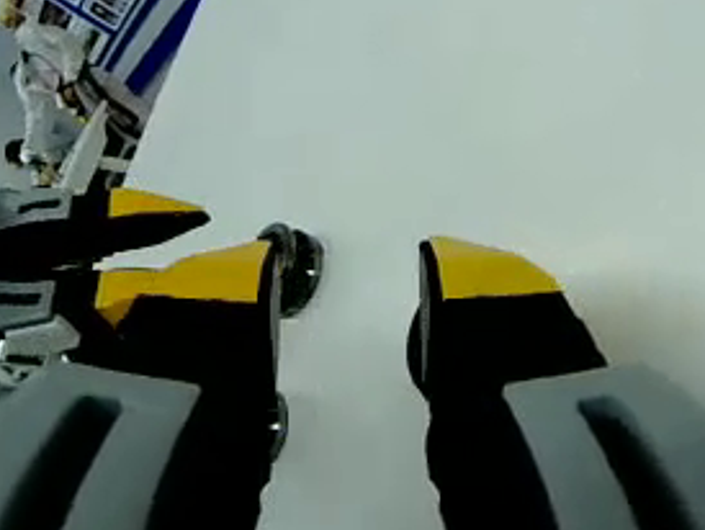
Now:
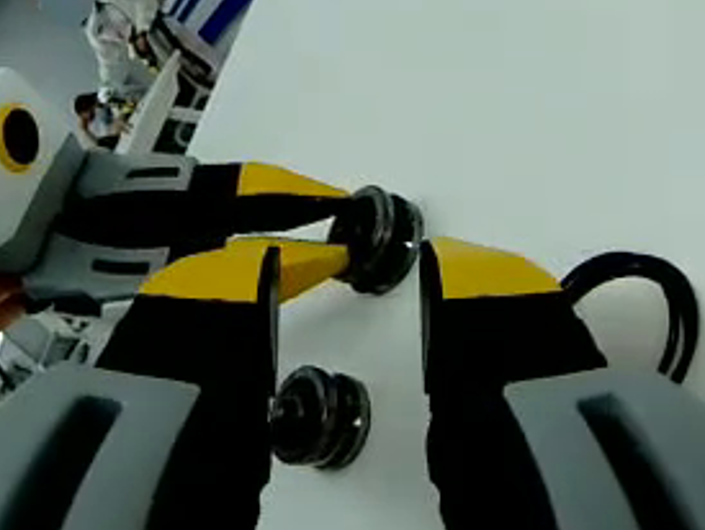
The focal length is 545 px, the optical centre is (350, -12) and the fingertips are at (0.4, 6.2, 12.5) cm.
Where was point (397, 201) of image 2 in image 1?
[299, 236]
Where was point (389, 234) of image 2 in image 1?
[292, 263]
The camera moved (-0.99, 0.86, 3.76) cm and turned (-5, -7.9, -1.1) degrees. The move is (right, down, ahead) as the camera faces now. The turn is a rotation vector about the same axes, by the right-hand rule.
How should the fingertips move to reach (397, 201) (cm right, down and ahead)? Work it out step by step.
Match in image 1: (299, 236)
Lens distortion: too large to triangulate
Depth ~ 19.8 cm
Right of the camera ~ 1.8 cm
Down from the camera ~ 8.2 cm
From the fingertips = (right, down, depth) - fingertips = (1.8, 8.2, 19.8) - (0.4, 6.2, 12.5) = (1.4, 2.0, 7.3) cm
Would the fingertips close on that exact spot? no
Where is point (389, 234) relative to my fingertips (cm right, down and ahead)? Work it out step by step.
Match in image 1: (292, 263)
Lens distortion: too large to triangulate
Depth ~ 18.5 cm
Right of the camera ~ 1.4 cm
Down from the camera ~ 9.0 cm
From the fingertips = (right, down, depth) - fingertips = (1.4, 9.0, 18.5) - (0.4, 6.2, 12.5) = (1.0, 2.8, 6.0) cm
Would the fingertips close on that exact spot? no
